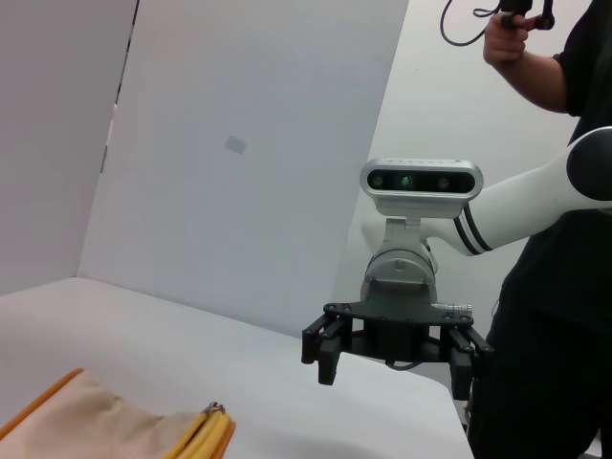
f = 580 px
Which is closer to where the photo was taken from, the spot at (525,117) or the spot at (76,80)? The spot at (76,80) is in front.
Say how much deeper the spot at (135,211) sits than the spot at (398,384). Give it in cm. Close to 13.7 cm.
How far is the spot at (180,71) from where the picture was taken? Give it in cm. I'd estimate 91.4 cm.
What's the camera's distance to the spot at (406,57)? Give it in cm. I'd estimate 176.2 cm.
